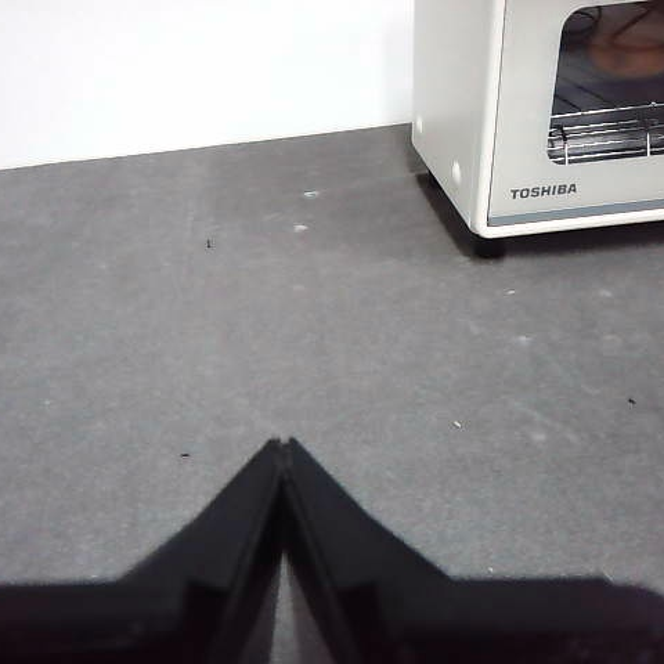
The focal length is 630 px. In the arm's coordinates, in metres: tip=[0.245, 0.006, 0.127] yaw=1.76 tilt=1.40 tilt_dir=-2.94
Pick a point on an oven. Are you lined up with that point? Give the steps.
Oven: at (563, 112)
Spot straight below the gripper: below the picture
Offset right in the picture ≈ 0.164 m
Offset up in the picture ≈ 0.287 m
Picture right, in the arm's axes = (cos(yaw), sin(yaw)) = (cos(1.76), sin(1.76)) = (-0.188, 0.982)
Picture up, in the arm's axes = (-sin(yaw), cos(yaw)) = (-0.982, -0.188)
Move = offset right * picture right + offset up * picture up = 0.164 * (-0.188, 0.982) + 0.287 * (-0.982, -0.188) = (-0.313, 0.107) m
Target = tip + move = (0.245, 0.006) + (-0.313, 0.107) = (-0.068, 0.113) m
Length of the move = sqrt((-0.313)^2 + 0.107^2) = 0.331 m
Lined up (within 0.02 m)? 0.331 >= 0.02, so no
